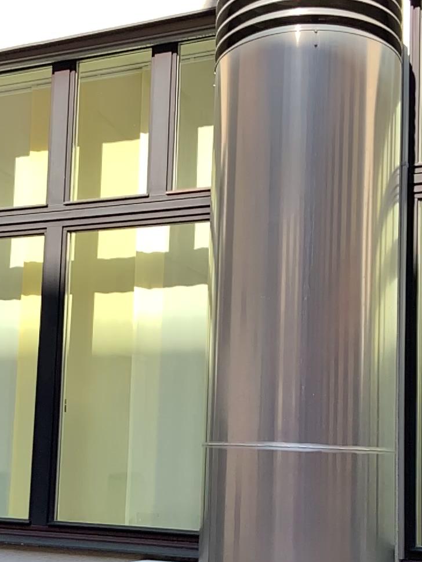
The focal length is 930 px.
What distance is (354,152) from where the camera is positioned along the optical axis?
3671 millimetres

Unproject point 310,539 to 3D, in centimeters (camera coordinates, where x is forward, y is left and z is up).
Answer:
(341, -37, -96)

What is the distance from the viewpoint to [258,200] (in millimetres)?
3669

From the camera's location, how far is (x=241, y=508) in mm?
3490

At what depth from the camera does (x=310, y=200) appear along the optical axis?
3652 millimetres

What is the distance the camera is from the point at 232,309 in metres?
3.63

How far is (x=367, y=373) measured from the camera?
11.8 ft

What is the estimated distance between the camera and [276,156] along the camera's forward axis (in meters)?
3.70

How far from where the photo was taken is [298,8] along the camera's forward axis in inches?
152

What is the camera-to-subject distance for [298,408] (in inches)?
138
